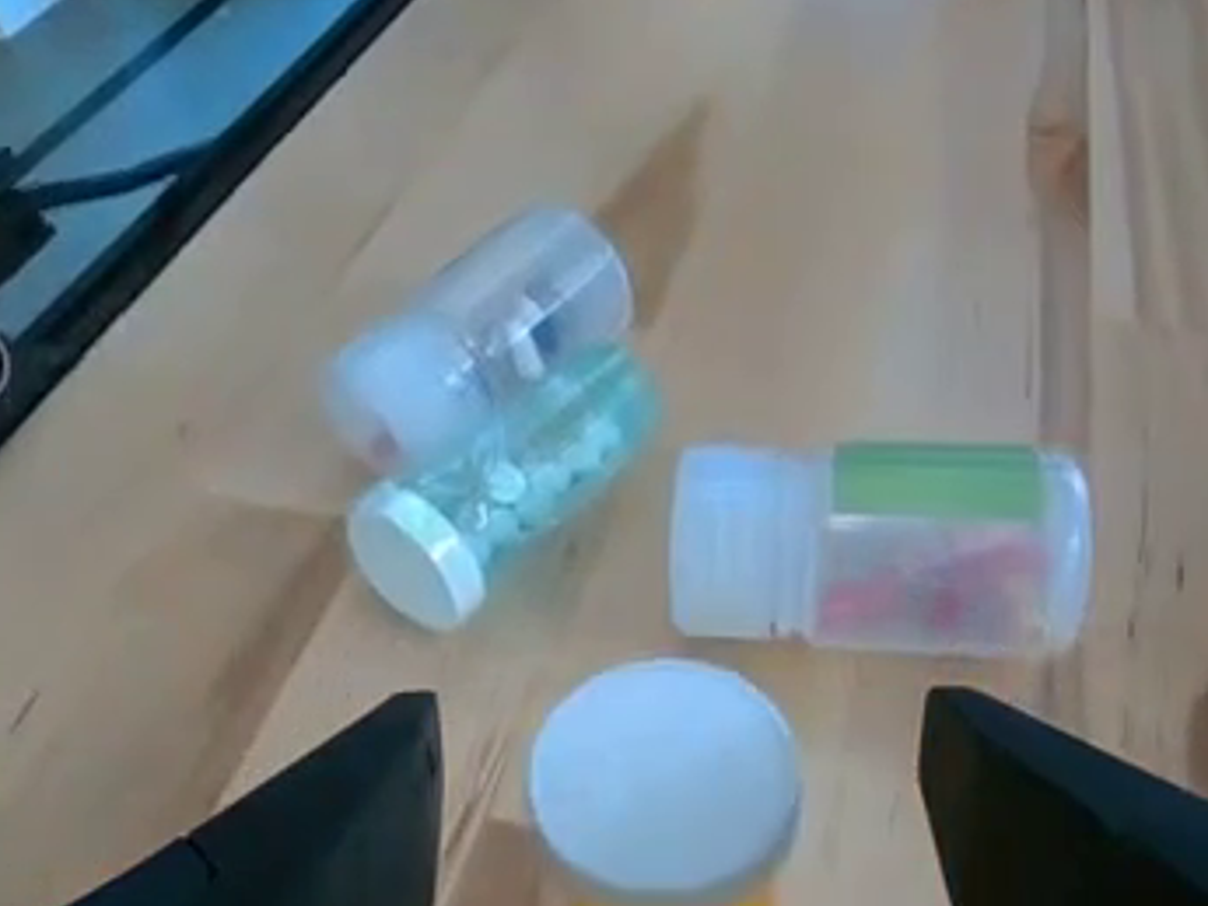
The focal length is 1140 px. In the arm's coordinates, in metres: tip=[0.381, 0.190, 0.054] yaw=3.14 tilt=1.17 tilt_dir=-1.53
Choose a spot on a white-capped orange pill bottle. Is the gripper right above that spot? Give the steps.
White-capped orange pill bottle: pixel (667, 785)
Spot straight below the gripper: (706, 735)
Error right in the picture ≈ -0.004 m
Error up in the picture ≈ -0.005 m
Picture right, in the arm's axes = (cos(yaw), sin(yaw)) = (cos(3.14), sin(3.14)) = (-1.000, 0.002)
Picture up, in the arm's axes = (-sin(yaw), cos(yaw)) = (-0.002, -1.000)
Move = error right × picture right + error up × picture up = -0.004 × (-1.000, 0.002) + (-0.005) × (-0.002, -1.000) = (0.004, 0.005) m
Target = tip + move = (0.381, 0.190) + (0.004, 0.005) = (0.385, 0.195) m
Length of the move = √(0.004² + 0.005²) = 0.006 m
Lined up (within 0.02 m)? 0.006 < 0.02, so yes
